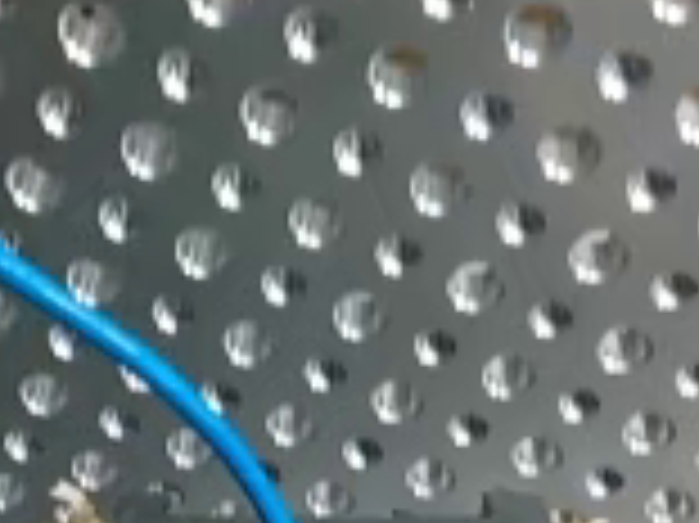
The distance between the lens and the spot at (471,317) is 22.7 cm.
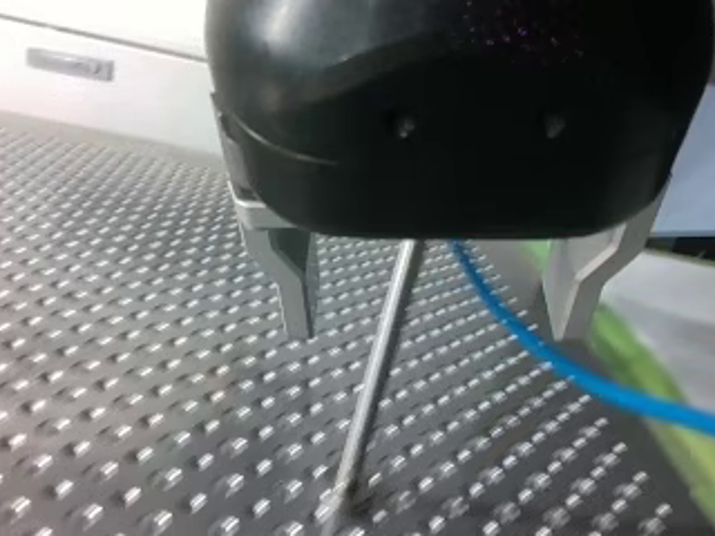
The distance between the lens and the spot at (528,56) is 7.5 cm.
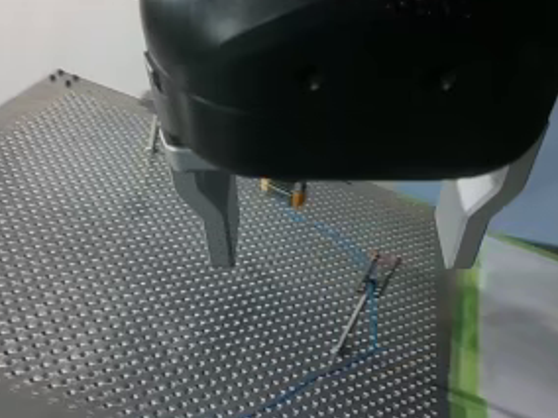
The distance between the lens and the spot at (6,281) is 71.0 cm.
